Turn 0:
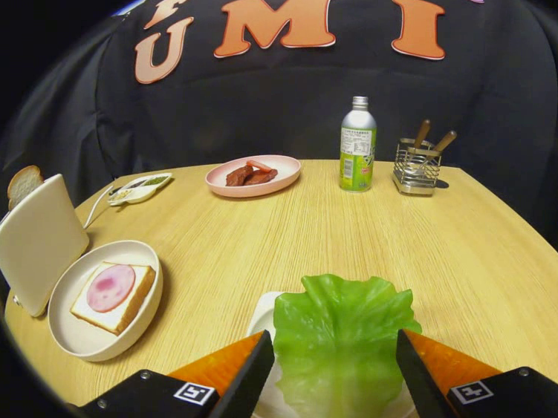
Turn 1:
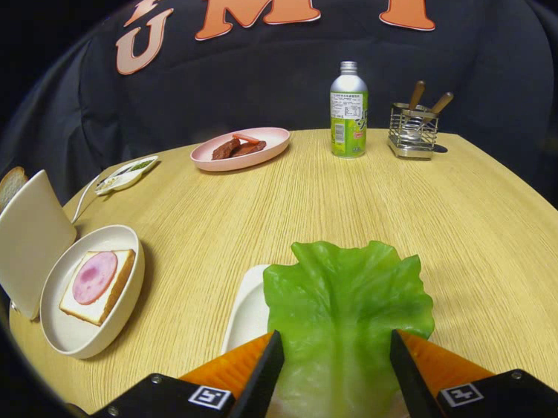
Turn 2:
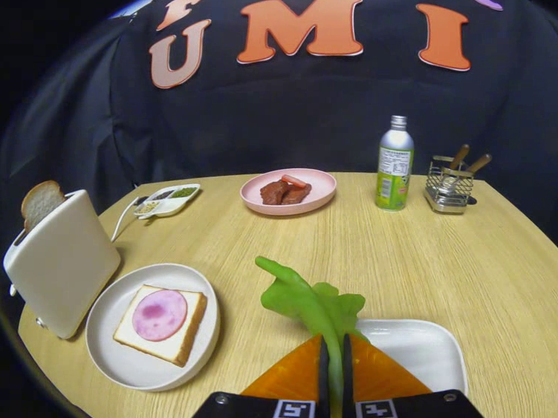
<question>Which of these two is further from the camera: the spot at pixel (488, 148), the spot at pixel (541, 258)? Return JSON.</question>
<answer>{"estimate": "spot at pixel (488, 148)"}</answer>
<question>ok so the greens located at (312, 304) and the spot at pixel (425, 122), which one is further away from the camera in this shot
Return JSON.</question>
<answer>{"estimate": "spot at pixel (425, 122)"}</answer>
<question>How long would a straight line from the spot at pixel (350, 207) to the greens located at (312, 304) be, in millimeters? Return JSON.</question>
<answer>{"estimate_mm": 348}</answer>
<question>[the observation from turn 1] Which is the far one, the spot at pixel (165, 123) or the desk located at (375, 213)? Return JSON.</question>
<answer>{"estimate": "spot at pixel (165, 123)"}</answer>
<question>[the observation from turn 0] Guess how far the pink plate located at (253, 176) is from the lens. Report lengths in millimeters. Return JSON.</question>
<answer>{"estimate_mm": 518}</answer>
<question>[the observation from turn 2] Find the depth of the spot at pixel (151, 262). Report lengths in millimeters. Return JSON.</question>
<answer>{"estimate_mm": 376}</answer>
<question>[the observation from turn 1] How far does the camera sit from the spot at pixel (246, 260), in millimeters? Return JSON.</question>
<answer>{"estimate_mm": 234}</answer>
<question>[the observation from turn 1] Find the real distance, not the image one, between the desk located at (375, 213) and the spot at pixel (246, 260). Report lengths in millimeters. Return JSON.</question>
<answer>{"estimate_mm": 155}</answer>
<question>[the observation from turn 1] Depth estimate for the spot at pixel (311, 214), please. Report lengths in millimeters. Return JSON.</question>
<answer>{"estimate_mm": 281}</answer>
